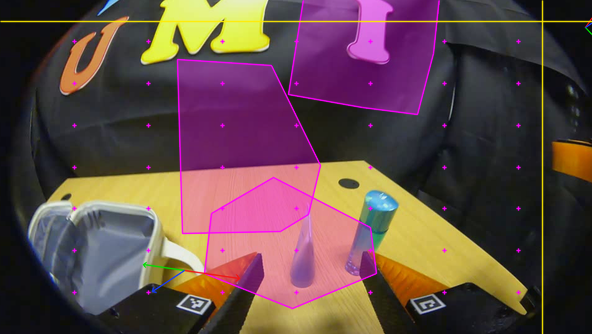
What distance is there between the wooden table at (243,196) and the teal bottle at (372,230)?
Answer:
28.8 cm
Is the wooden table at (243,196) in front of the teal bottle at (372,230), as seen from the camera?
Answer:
nope
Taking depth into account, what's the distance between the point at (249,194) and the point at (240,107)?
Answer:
24.4 cm
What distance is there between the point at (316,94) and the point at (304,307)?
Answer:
51.6 cm
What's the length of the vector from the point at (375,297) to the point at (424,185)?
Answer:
79.1 cm
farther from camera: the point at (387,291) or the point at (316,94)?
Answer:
the point at (316,94)
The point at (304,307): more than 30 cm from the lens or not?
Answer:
nope
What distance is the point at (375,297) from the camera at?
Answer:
8.7 cm
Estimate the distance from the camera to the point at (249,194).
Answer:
40.3 cm
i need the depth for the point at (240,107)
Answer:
45.8 cm
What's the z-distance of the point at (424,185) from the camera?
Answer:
70.3 cm
